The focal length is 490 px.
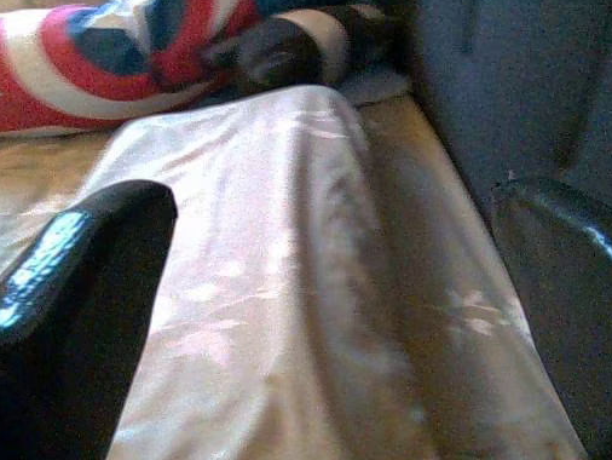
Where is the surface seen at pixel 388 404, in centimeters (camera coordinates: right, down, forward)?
(5.5, 11.5, 32.2)

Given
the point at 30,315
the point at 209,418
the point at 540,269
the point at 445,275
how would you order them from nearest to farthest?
the point at 30,315 → the point at 540,269 → the point at 209,418 → the point at 445,275

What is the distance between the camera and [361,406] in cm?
30.6

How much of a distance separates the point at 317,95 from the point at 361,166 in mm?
164

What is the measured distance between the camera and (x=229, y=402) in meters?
0.31

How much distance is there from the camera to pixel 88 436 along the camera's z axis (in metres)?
0.07

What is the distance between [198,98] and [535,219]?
0.86m

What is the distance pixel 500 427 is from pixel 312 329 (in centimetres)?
20.5

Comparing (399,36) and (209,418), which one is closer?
(209,418)

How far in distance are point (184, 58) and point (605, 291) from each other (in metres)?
0.82

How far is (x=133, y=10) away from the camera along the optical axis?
2.561 ft

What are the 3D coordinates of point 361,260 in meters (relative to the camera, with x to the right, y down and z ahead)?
(0.047, 0.026, 0.418)

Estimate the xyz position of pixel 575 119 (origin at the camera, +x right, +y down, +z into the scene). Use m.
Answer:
(0.208, -0.085, 0.364)

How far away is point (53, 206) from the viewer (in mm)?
748

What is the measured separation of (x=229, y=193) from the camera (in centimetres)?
51.0

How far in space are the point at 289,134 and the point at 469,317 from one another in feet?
0.93

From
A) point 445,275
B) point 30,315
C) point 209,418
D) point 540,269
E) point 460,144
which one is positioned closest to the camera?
point 30,315

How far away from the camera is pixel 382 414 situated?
0.31 m

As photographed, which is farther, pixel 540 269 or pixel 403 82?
pixel 403 82

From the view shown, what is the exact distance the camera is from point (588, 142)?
1.154 feet

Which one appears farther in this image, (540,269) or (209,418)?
(209,418)

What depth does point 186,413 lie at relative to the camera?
311 mm

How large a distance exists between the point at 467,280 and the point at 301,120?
0.27m
